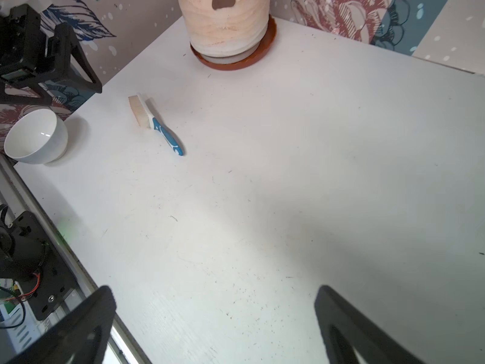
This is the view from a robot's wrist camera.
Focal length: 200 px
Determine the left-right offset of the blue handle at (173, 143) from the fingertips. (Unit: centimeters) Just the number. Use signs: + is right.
-8.4
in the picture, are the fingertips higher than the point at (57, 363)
yes
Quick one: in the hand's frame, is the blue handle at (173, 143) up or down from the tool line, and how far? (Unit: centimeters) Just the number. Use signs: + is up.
-3.4
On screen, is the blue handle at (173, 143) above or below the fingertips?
above
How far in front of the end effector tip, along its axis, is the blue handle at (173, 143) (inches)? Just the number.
13.2
